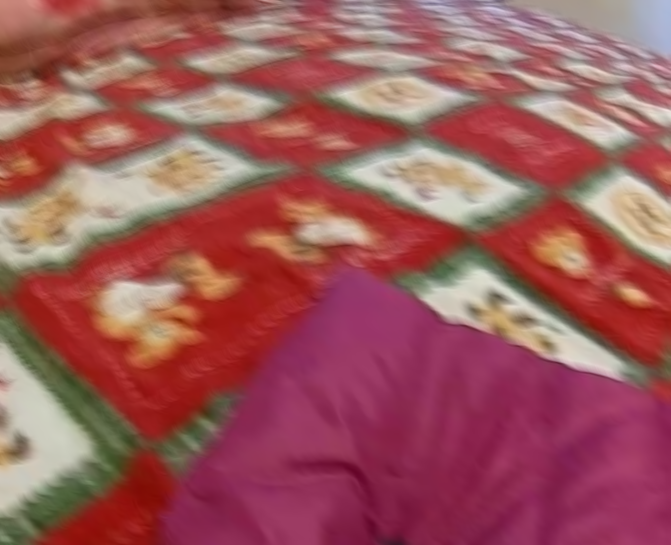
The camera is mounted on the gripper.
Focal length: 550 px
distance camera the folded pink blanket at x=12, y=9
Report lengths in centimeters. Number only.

46.7

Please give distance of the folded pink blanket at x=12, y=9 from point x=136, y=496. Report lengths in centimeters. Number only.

56.5

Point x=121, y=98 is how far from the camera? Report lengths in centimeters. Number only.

41.2

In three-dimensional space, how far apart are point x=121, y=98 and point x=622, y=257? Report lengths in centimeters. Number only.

37.3

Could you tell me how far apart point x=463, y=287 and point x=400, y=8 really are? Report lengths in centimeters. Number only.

78.1

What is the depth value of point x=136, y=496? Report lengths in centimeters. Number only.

12.1

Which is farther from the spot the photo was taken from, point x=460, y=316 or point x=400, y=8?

point x=400, y=8

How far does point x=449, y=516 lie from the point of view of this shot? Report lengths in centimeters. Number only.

11.4

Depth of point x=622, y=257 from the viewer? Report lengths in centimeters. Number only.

25.7

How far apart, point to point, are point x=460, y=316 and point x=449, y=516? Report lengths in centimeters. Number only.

9.5

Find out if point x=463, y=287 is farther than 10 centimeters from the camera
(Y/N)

Y

